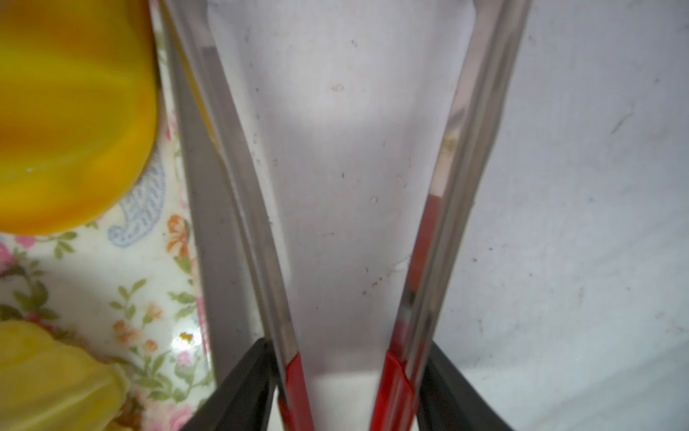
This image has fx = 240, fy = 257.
Which of these is closer to the viewer: point [142, 26] or point [568, 89]?
[1] point [142, 26]
[2] point [568, 89]
1

Checking: how far is point [197, 323] from my camera right now?
[1] 16.8 centimetres
[2] 9.2 centimetres
2

depth of point [152, 158]
[1] 8.3 centimetres
[2] 5.3 centimetres
[3] 3.4 centimetres
1

distance camera point [529, 25]
[1] 13.1 centimetres
[2] 8.5 centimetres
[3] 3.6 centimetres
[4] 5.5 centimetres
2

Guess how far point [215, 411] is from the lens.
[1] 9.2 centimetres
[2] 5.8 centimetres
2

